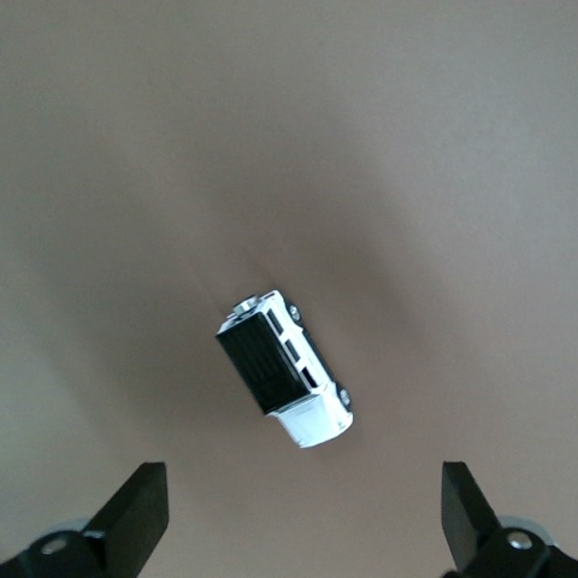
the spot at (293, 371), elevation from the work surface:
46mm
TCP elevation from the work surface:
209mm
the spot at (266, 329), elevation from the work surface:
46mm
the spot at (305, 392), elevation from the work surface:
44mm
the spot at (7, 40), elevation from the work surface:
0mm
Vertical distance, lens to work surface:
349mm
